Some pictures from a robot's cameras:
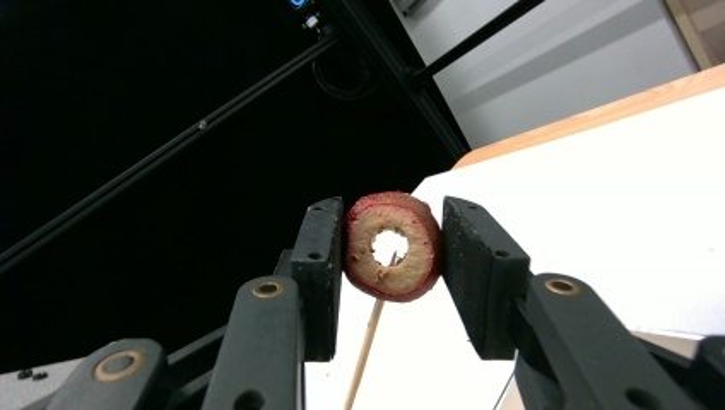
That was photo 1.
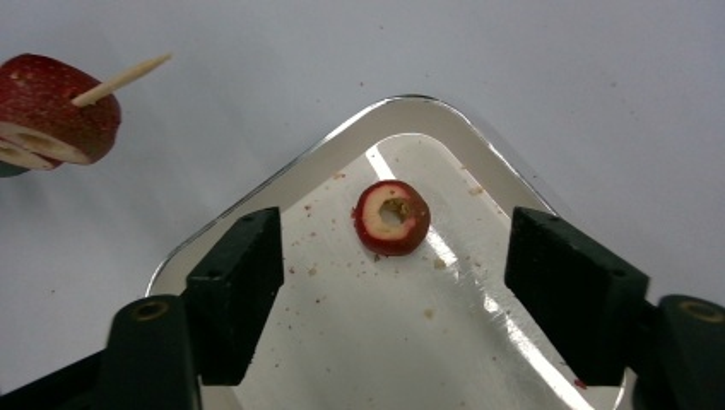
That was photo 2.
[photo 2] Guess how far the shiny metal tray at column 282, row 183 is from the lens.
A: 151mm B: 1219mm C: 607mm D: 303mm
A
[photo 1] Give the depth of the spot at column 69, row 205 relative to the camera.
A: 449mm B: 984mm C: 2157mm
B
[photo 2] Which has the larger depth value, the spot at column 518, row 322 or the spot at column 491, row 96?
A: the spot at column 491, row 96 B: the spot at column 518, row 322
A
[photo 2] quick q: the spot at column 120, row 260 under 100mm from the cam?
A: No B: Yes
A
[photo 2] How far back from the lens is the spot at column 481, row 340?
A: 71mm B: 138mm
B
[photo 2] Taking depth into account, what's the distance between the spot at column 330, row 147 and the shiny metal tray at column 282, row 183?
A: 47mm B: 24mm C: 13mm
B
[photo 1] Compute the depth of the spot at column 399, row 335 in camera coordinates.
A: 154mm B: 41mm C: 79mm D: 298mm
D
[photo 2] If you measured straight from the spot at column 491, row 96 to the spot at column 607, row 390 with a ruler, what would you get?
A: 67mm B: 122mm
B
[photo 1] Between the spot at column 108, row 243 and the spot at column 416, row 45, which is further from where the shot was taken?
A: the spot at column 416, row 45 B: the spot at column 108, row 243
A
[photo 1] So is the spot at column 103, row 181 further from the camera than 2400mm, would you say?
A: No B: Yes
A
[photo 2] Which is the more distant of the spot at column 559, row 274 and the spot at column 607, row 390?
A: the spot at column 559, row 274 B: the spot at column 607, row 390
B
